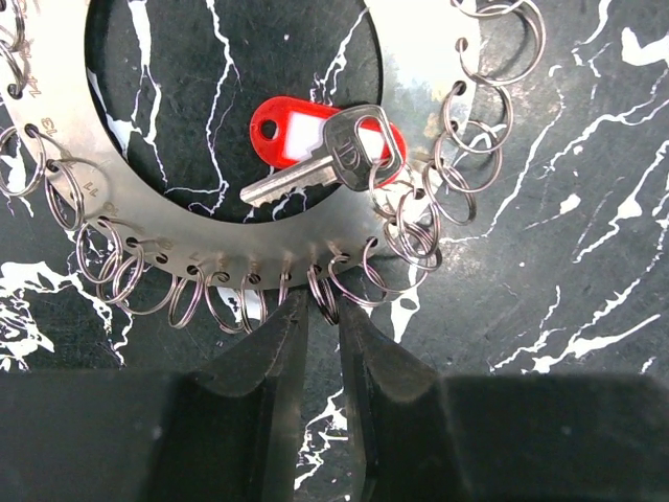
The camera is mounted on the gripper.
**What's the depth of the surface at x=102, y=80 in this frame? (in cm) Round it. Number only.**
12

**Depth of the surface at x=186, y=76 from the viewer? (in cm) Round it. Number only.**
12

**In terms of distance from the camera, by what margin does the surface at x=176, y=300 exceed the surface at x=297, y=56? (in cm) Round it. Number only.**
4

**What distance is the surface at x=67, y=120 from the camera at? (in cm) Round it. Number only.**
13

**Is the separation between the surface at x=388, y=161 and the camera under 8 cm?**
no

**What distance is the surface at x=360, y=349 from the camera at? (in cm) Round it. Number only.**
9

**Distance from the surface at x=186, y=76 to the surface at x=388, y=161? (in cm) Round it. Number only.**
7

